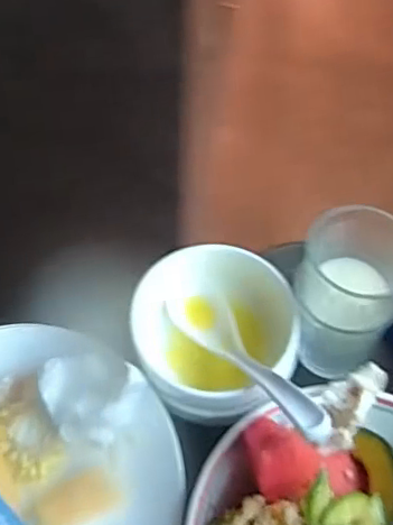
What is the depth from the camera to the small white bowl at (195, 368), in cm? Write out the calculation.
Opposite edges: (214, 243), (214, 424)
Actual span parallel to the image plane ~ 13.6 cm
Apparent span = 424 - 243 = 181 px
Focal length ~ 630 px
Distance = focal length * actual span / apparent span = 630 * 13.6 / 181 = 47.3 cm
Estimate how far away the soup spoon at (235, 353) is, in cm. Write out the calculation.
Opposite edges: (171, 297), (332, 435)
Actual span parallel to the image plane ~ 13.9 cm
Apparent span = sqrt((332 - 171)**2 + (435 - 297)**2) = 212 px
Distance = focal length * actual span / apparent span = 630 * 13.9 / 212 = 41.3 cm
